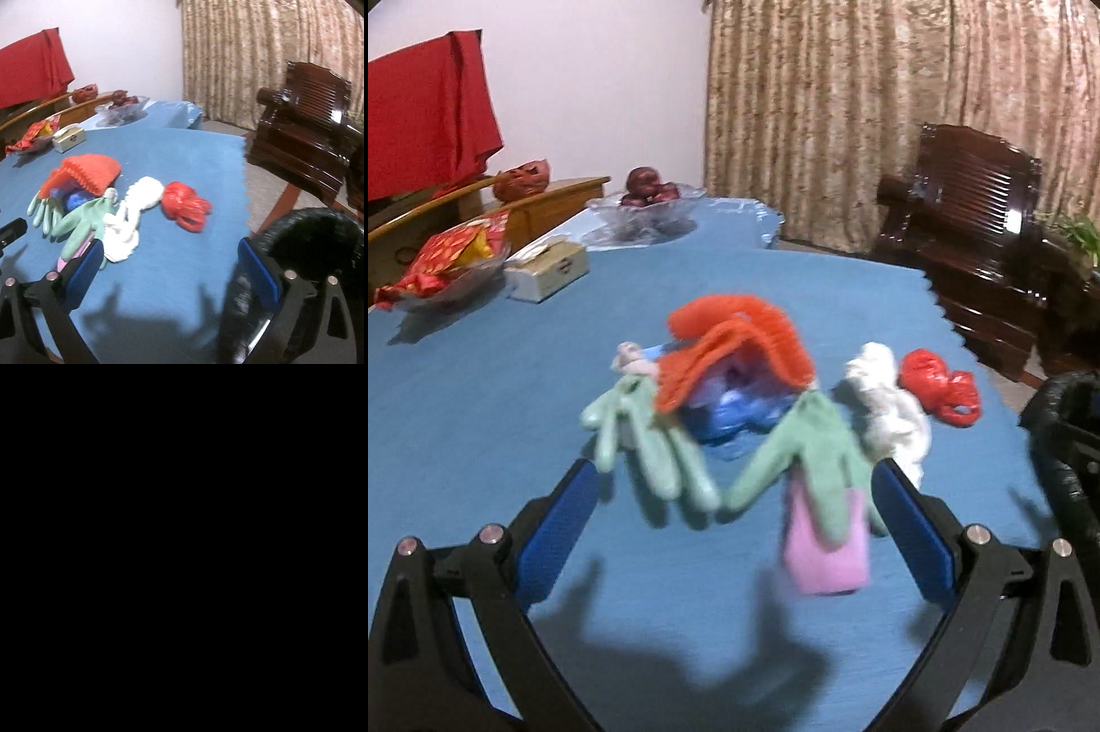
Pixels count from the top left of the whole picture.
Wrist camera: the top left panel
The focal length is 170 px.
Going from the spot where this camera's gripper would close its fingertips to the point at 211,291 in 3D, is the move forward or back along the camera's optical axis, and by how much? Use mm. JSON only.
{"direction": "forward", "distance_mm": 49}

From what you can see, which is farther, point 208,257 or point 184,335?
point 208,257

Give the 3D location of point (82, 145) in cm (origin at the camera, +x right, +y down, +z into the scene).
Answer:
(-37.4, -14.7, 56.7)

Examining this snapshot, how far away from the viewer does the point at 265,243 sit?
194 mm

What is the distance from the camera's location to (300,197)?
40.17 inches

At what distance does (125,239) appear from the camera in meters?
0.207

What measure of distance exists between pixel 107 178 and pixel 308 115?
1763 mm

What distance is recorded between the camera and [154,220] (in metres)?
0.272

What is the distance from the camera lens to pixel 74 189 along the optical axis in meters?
0.274

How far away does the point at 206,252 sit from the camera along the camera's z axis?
0.735 ft

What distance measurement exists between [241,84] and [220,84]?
30.6 cm

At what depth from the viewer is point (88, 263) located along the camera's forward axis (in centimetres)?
7.7

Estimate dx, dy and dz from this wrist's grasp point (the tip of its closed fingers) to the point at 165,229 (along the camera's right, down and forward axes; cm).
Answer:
(-1.9, 3.0, 13.2)

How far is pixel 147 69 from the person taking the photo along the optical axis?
1886 millimetres

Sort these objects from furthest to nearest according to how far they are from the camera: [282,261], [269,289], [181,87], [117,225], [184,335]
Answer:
[181,87], [282,261], [117,225], [184,335], [269,289]

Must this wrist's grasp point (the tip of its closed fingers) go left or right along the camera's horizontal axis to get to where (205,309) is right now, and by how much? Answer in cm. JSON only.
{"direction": "right", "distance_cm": 3.7}

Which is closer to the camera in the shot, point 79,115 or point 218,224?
point 218,224

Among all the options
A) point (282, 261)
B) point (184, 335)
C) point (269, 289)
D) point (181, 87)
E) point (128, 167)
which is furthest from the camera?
point (181, 87)

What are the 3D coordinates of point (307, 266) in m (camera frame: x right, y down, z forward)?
(0.272, 0.172, 0.260)

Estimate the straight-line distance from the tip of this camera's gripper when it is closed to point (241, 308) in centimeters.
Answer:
10.9

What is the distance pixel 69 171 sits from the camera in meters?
0.239

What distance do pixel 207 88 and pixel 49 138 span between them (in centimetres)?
224.1

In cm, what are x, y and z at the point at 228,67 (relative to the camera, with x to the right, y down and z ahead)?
(62.6, -149.3, 183.3)

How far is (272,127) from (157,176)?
1101 mm

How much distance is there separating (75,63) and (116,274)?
1.964 metres

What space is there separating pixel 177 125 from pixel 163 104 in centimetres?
28.9

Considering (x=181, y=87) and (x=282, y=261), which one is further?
(x=181, y=87)
